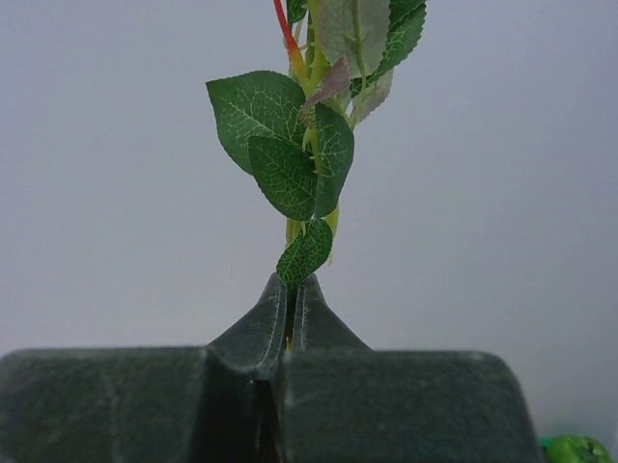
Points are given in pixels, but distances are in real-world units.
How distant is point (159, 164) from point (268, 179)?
38.8cm

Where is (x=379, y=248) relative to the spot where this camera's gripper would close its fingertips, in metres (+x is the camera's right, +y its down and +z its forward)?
(0.091, -0.001, 0.324)

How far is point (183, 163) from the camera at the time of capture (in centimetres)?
45.3

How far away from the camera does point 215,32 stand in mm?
399

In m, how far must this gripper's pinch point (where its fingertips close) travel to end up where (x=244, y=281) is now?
0.365

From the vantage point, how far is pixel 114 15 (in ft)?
1.308

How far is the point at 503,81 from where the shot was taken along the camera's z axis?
1.296 ft

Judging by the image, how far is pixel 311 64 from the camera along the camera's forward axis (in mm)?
112

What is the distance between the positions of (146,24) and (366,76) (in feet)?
1.284

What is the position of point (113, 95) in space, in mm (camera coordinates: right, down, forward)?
(-227, -158, 430)

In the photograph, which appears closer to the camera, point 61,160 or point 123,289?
point 61,160

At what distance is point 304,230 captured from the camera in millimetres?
123

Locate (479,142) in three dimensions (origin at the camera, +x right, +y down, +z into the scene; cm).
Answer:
(18.6, -10.1, 41.8)

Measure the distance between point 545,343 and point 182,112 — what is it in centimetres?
54.5

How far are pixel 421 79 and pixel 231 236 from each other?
0.943 ft

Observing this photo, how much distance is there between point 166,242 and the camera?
49.0 cm

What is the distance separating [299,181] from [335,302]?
405 mm

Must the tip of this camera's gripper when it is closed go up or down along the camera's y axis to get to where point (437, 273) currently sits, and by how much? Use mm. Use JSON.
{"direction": "down", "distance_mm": 31}

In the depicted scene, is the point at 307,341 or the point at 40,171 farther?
the point at 40,171

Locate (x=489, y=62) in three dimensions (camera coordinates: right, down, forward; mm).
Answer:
(184, -178, 390)

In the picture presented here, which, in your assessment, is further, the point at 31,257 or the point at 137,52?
the point at 31,257

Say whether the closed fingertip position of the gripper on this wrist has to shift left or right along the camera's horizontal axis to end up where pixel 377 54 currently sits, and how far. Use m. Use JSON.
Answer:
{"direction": "right", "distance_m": 0.025}

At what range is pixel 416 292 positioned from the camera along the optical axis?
490 mm

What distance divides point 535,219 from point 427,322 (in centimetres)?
18.5

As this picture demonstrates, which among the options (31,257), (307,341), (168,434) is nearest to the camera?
(168,434)

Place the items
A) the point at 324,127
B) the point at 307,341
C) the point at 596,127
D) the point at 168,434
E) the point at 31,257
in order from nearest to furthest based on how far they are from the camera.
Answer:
the point at 168,434, the point at 307,341, the point at 324,127, the point at 596,127, the point at 31,257

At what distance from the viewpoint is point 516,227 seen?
0.450m
